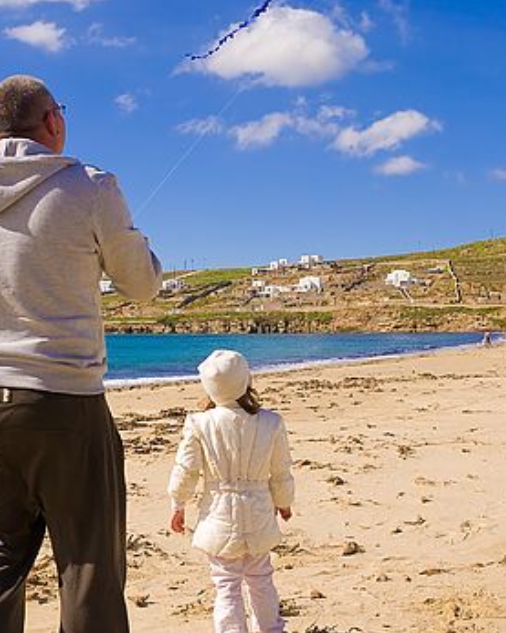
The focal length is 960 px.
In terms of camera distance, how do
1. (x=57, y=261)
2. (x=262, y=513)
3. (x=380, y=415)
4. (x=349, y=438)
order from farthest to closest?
(x=380, y=415) → (x=349, y=438) → (x=262, y=513) → (x=57, y=261)

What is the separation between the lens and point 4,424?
3.35 m

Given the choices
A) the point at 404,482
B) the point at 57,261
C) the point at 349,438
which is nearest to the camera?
the point at 57,261

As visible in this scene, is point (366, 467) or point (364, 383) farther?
point (364, 383)

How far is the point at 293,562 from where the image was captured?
6.10 m

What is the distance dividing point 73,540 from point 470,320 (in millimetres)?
77865

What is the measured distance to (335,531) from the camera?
683cm

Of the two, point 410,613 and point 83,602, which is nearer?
point 83,602

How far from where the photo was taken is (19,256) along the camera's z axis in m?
3.37

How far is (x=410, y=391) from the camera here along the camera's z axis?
68.0 feet

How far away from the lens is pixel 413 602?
5.15m

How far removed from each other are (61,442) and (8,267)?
0.64m

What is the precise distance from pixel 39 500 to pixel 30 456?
22 centimetres

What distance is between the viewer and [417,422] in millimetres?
13790

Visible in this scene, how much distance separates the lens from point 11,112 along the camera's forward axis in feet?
11.5

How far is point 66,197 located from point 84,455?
0.91 metres

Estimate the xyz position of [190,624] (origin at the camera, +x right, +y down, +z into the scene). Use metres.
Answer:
(-0.31, 1.53, 4.90)

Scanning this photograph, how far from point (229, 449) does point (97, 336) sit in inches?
48.6

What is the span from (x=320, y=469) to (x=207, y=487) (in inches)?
192

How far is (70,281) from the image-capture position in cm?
340

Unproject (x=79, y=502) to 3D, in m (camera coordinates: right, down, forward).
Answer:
(-0.61, 0.65, 3.42)

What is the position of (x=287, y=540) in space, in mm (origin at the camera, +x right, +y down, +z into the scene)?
(234, 1518, 6634)

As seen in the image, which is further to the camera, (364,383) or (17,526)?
(364,383)
